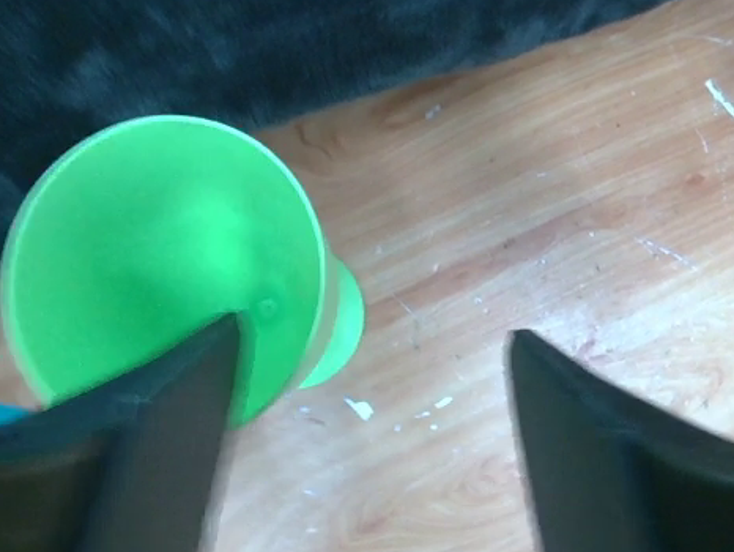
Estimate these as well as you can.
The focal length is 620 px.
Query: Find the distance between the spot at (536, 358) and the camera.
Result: about 4.7 inches
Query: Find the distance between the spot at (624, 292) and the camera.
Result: about 12.4 inches
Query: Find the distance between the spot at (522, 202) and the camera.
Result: about 12.7 inches
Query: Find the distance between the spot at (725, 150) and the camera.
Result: about 12.6 inches
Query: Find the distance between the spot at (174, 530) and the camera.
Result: about 4.0 inches
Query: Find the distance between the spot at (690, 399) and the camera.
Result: about 12.1 inches
